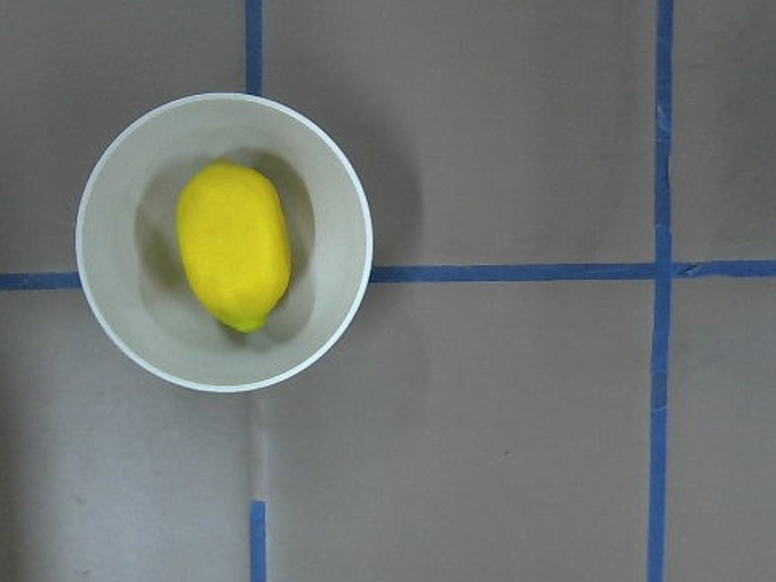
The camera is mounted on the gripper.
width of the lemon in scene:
57 millimetres
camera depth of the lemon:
392 millimetres
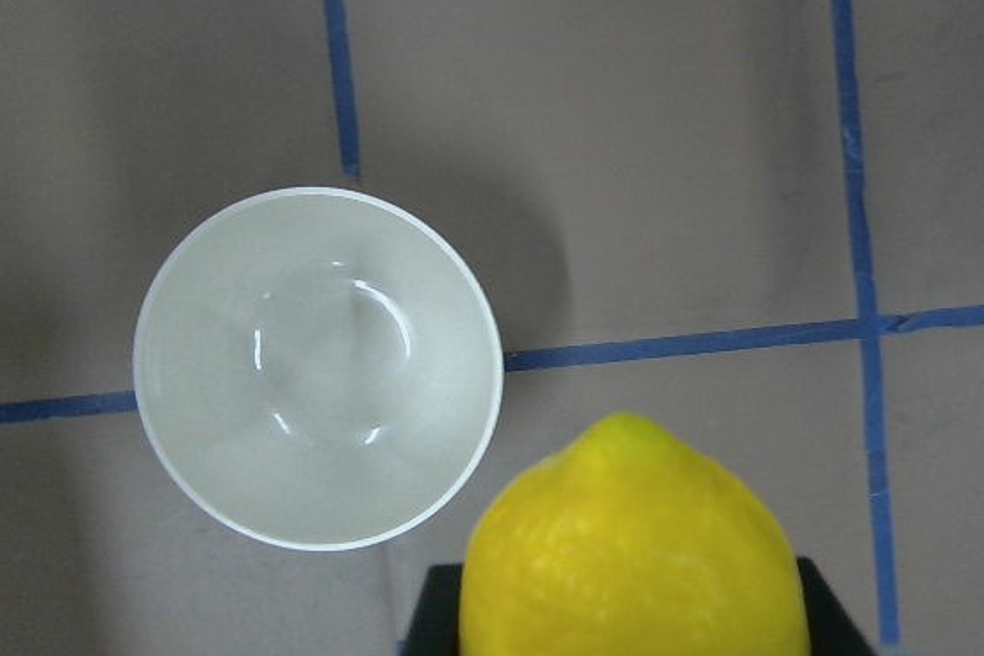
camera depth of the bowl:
412 millimetres
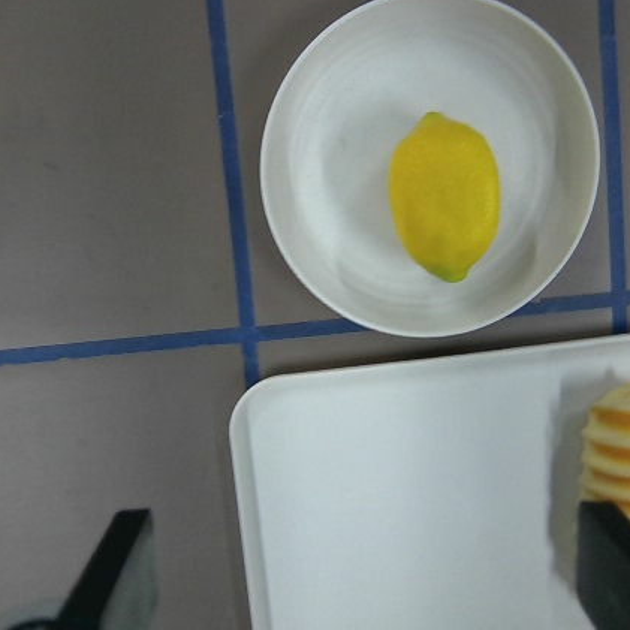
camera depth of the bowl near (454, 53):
415 millimetres
